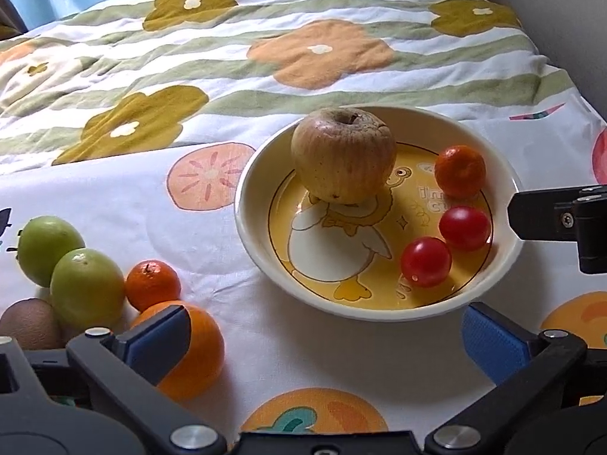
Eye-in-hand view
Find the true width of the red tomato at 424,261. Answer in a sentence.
The span of the red tomato at 424,261 from edge to edge is 0.031 metres.
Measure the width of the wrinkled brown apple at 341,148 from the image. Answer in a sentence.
A gripper closing on the wrinkled brown apple at 341,148 needs an opening of about 0.070 metres.
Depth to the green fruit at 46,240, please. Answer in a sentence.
From the lens, the green fruit at 46,240 is about 0.266 metres away.
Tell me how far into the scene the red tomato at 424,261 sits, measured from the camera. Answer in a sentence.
The distance from the camera to the red tomato at 424,261 is 0.263 metres.
